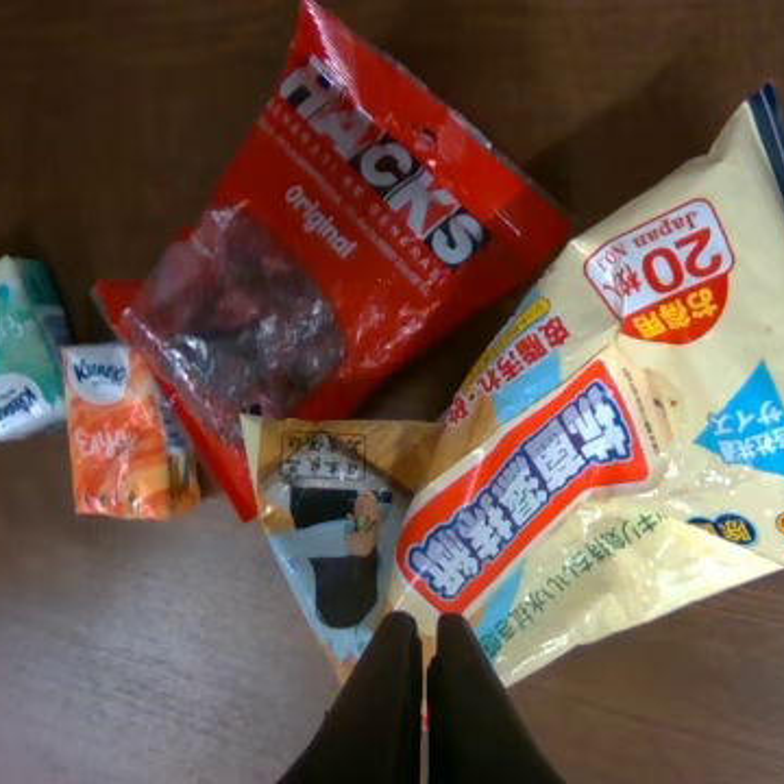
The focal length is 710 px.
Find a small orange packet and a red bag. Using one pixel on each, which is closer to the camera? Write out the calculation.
Small orange packet: at (129, 447), depth ≈ 29.4 cm
Red bag: at (375, 225), depth ≈ 23.9 cm
Comparison: 23.9 < 29.4
Closer to the camera: red bag
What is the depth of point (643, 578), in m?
0.203
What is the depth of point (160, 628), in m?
0.332
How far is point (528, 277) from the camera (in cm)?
24.9
